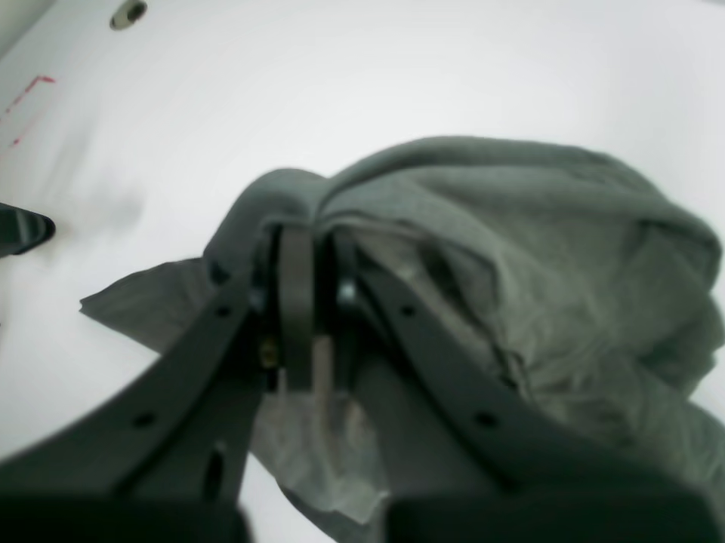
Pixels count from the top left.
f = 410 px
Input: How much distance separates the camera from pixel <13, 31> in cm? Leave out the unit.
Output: 63.2
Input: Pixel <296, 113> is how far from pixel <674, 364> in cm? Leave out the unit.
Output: 37.1
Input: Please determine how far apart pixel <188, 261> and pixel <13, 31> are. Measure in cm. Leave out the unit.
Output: 65.8
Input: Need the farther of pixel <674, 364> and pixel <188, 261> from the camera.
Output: pixel <188, 261>
